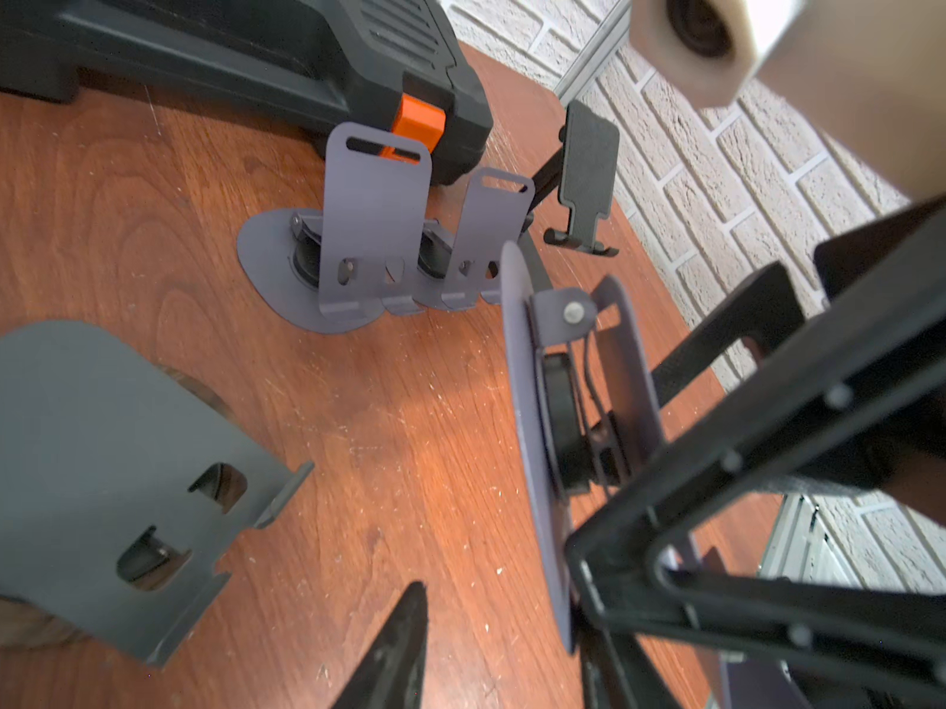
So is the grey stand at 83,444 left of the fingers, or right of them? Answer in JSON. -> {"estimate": "left"}
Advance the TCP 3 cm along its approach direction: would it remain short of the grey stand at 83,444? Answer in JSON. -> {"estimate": true}
